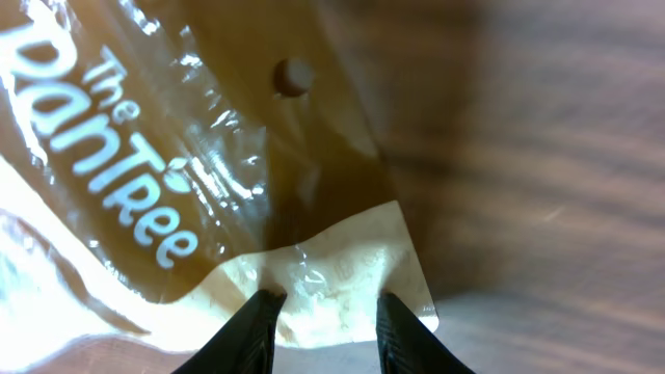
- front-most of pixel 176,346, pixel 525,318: pixel 525,318
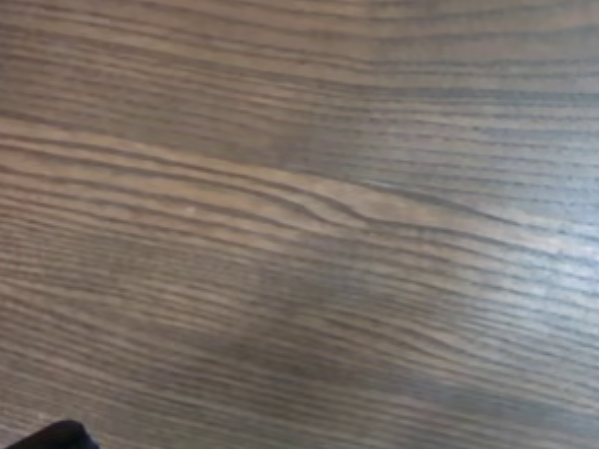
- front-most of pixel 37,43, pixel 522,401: pixel 522,401
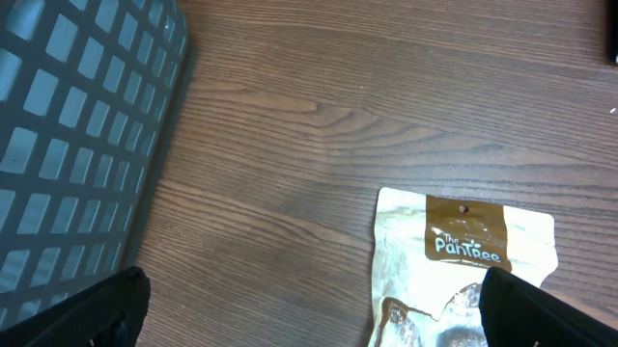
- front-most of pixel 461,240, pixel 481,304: pixel 481,304
